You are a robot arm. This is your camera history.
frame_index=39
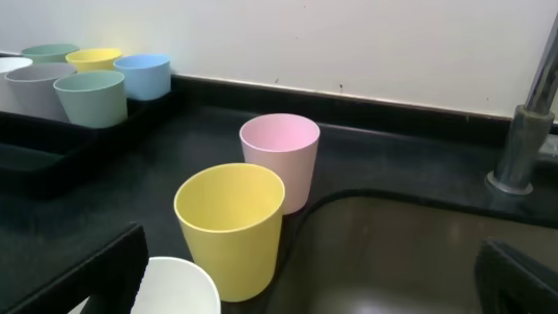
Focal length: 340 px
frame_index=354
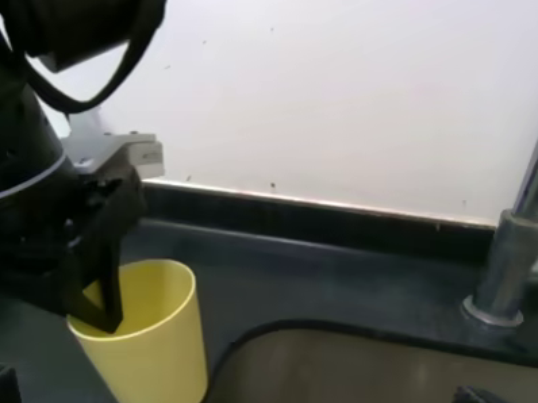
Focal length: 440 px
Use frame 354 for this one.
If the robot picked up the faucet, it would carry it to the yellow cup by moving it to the left in the frame.
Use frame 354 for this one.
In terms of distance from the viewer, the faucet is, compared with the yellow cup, farther.
